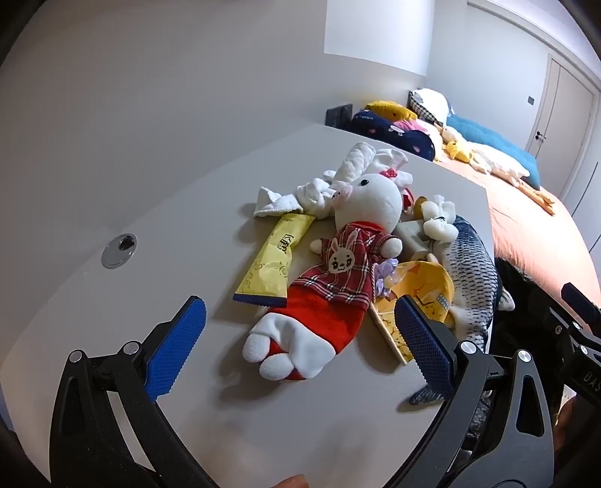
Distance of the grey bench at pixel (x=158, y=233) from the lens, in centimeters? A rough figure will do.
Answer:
about 28 cm
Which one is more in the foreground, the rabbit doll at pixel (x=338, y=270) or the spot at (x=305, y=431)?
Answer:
the spot at (x=305, y=431)
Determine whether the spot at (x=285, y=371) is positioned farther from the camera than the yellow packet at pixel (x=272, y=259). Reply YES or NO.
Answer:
NO
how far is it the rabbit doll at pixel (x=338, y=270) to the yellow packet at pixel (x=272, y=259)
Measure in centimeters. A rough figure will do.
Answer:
about 6 cm
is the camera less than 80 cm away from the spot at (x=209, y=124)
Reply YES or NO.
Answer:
YES
